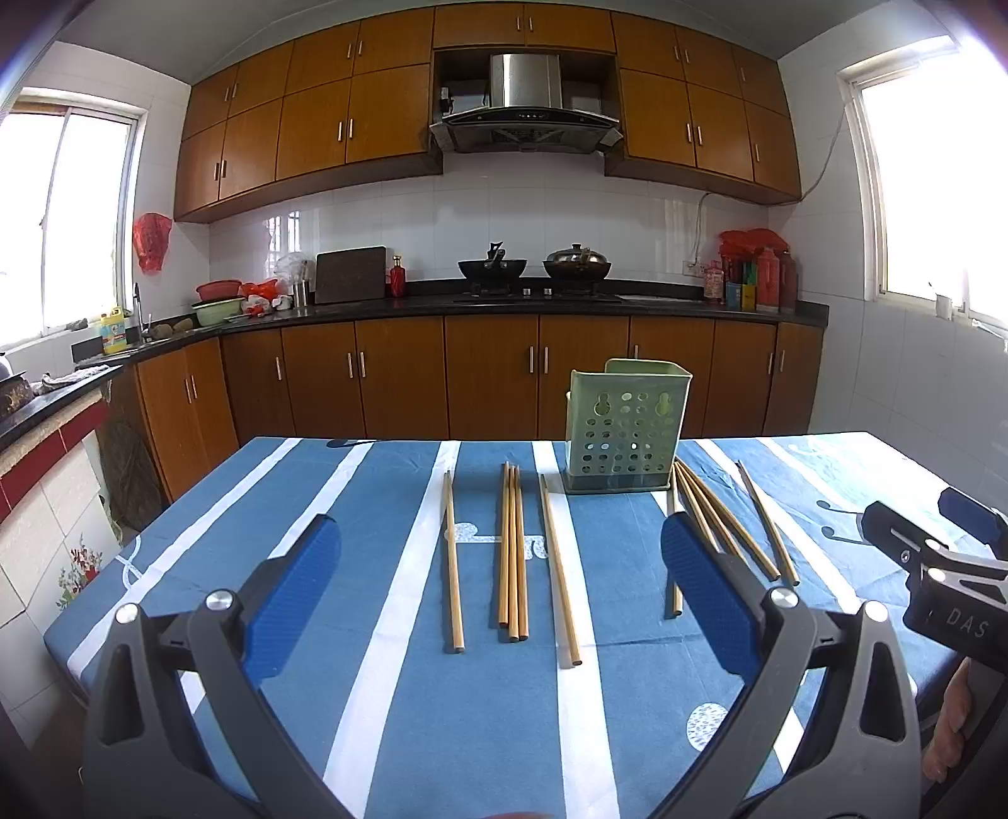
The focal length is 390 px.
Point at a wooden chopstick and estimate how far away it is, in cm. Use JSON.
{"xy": [547, 516], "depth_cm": 37.6}
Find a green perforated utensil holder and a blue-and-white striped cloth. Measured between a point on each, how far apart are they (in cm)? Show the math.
Green perforated utensil holder: pixel (624, 413), depth ~ 38.3 cm
Blue-and-white striped cloth: pixel (407, 726), depth ~ 16.3 cm
Gap across the image ~ 25.3 cm
Depth gap = 38.3 - 16.3 = 22.0 cm
Distance = sqrt(gap across the image**2 + depth gap**2) = sqrt(25.3**2 + 22.0**2) = 33.5 cm
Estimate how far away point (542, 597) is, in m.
0.272
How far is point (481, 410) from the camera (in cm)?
157.7
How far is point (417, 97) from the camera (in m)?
1.297
